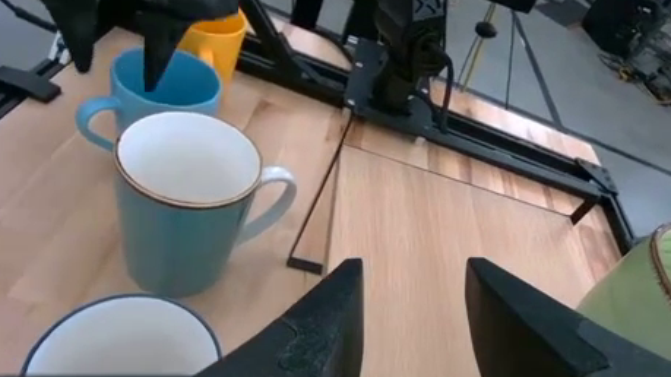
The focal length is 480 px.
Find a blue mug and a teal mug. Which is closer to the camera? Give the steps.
Blue mug: at (189, 89), depth ~ 43.8 cm
Teal mug: at (192, 177), depth ~ 30.8 cm
Comparison: 30.8 < 43.8
Answer: teal mug
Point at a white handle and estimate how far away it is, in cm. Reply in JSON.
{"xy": [277, 174], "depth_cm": 36.5}
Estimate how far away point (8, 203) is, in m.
0.370
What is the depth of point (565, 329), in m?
0.071
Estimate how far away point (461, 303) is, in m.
0.276
